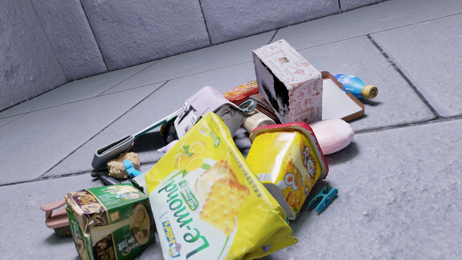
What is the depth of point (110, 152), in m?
0.83
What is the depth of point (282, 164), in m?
0.46
